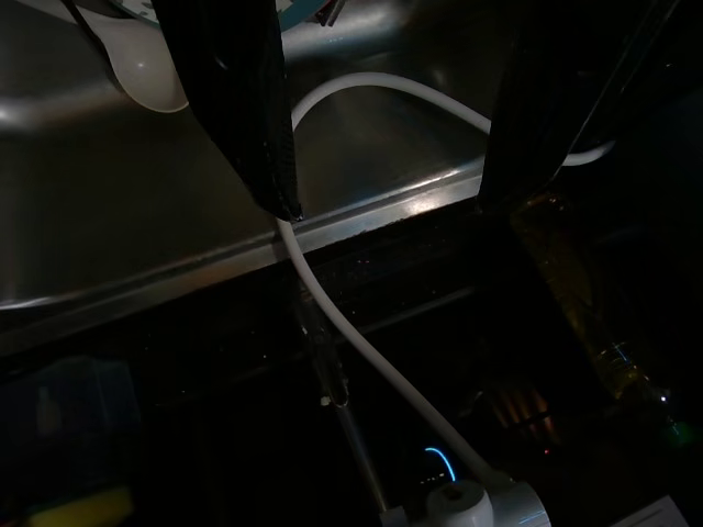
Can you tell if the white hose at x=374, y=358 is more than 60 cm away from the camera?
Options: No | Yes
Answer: No
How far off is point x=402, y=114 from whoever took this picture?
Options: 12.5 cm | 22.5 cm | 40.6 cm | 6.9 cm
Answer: 40.6 cm
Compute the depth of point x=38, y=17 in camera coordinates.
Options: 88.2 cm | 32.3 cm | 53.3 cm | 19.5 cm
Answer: 32.3 cm
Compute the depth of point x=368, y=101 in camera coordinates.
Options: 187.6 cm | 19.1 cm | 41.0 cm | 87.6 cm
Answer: 41.0 cm
